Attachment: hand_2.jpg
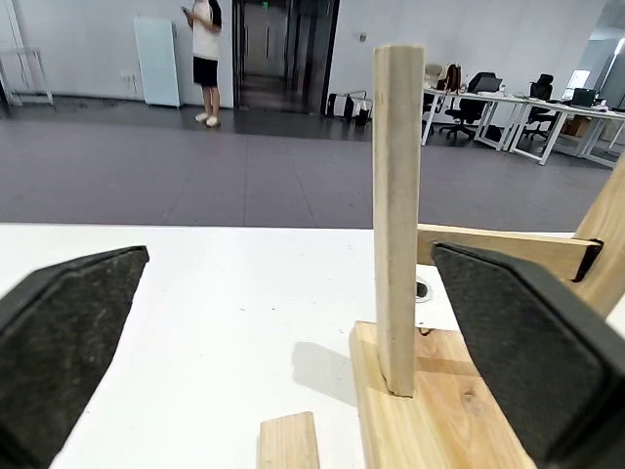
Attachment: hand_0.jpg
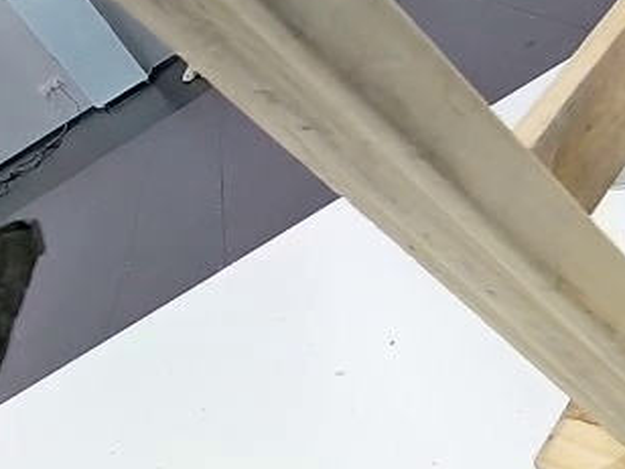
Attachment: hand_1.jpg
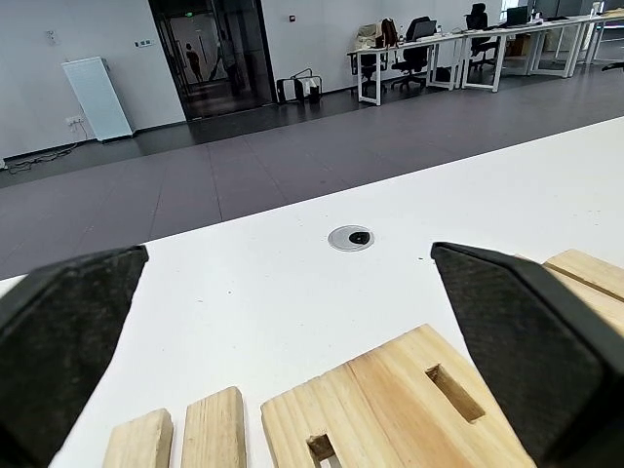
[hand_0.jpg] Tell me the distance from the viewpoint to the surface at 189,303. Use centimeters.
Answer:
It's roughly 54.2 cm from the lens.
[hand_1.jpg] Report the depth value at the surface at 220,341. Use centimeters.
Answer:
The camera is 28.6 cm from the surface at 220,341.
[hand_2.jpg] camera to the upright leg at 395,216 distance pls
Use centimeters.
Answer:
About 16.7 cm from the camera.
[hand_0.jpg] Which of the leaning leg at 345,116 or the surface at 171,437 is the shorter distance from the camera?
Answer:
The leaning leg at 345,116.
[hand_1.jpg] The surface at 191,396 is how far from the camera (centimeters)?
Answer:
About 23.8 cm.
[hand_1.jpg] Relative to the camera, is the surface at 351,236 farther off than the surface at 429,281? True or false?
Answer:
True.
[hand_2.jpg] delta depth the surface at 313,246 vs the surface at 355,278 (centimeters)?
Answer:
The surface at 313,246 is farther by 5.8 cm.
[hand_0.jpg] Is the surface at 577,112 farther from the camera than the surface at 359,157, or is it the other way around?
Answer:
The surface at 577,112, it's more distant.
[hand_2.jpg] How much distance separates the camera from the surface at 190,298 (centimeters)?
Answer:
I'd say 31.0 cm.
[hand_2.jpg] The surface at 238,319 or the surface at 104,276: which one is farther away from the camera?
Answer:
The farther one is the surface at 238,319.
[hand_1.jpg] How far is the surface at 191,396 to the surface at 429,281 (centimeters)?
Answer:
About 25.3 cm apart.
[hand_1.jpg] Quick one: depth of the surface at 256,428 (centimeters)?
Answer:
Maybe 20.8 cm.
